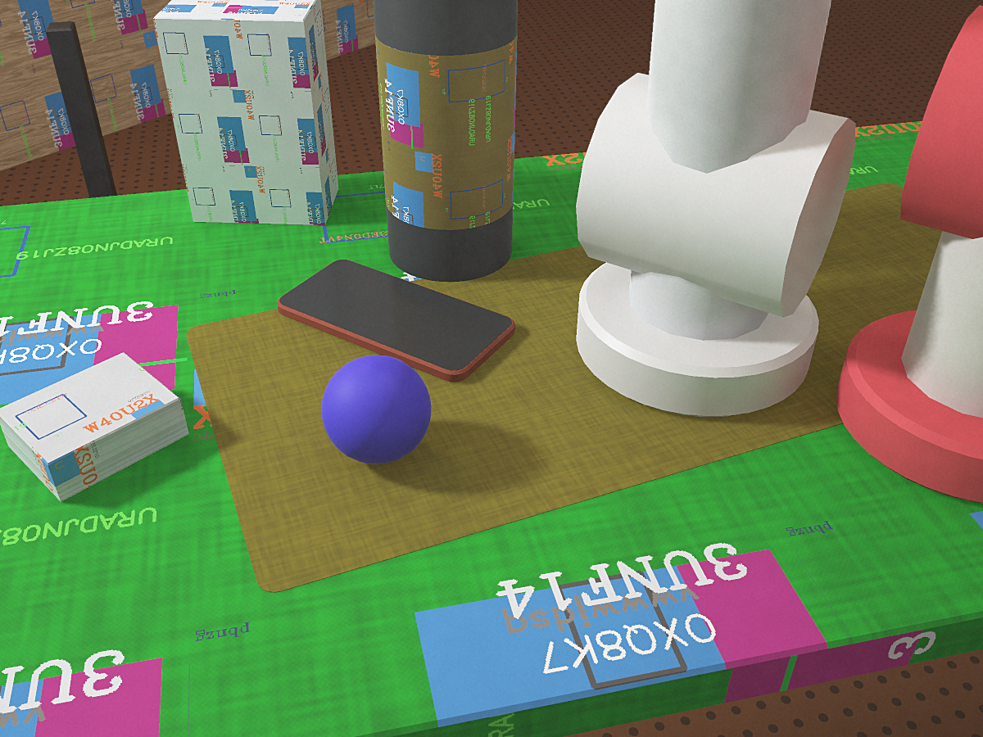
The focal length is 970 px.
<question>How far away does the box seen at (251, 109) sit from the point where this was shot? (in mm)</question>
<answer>671 mm</answer>
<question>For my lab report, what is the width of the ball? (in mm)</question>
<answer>54 mm</answer>
